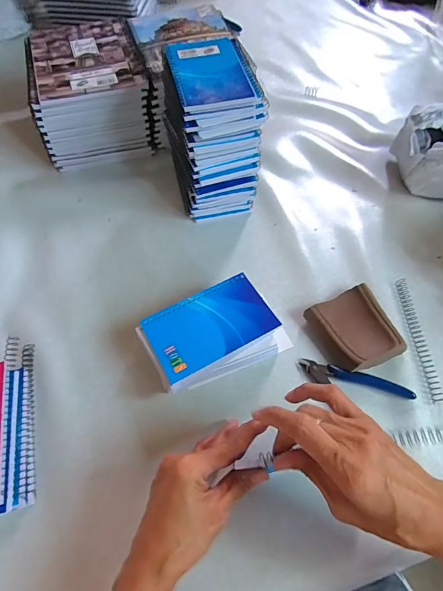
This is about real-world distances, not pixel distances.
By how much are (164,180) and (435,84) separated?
570 mm

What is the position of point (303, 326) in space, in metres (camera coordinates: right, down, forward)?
(0.097, 0.036, 0.446)

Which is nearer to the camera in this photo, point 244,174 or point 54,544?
point 54,544

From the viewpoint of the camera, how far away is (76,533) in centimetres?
33.6

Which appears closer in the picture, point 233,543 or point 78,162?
point 233,543

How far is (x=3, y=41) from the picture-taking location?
82.0 cm

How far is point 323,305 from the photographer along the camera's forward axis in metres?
0.441

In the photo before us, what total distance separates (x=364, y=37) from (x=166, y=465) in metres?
0.957

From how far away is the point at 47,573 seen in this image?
12.67 inches

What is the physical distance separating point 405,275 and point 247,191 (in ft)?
0.774

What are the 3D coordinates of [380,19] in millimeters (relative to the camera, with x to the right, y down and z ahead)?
(365, -632, 863)

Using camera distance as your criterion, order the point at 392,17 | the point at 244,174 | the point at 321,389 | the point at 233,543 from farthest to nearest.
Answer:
1. the point at 392,17
2. the point at 244,174
3. the point at 233,543
4. the point at 321,389

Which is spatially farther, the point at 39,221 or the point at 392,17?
the point at 392,17

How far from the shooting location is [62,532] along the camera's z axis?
1.106 feet

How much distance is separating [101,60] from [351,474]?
0.616m

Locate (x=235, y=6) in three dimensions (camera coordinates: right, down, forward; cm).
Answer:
(3.3, -69.6, 91.0)

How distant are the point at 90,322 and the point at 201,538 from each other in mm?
274

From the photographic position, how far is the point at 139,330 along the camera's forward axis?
1.319ft

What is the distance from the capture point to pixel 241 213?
1.797ft

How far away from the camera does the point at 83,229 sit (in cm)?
54.2

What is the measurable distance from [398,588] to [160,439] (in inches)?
13.40

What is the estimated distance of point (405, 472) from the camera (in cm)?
25.0

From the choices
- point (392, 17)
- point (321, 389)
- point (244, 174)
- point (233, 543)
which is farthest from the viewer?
point (392, 17)
